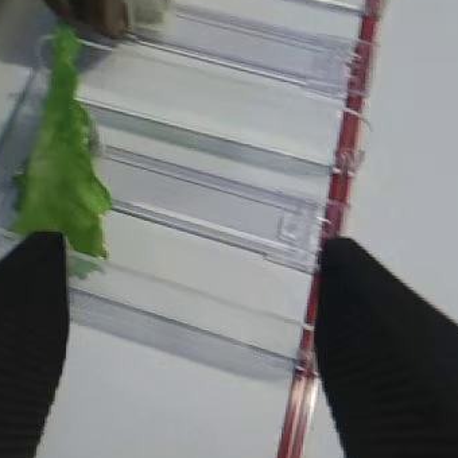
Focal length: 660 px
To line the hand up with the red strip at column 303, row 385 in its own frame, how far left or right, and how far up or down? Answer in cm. right: 4.8cm and down: 15.1cm
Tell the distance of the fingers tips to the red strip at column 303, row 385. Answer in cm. 20.8cm
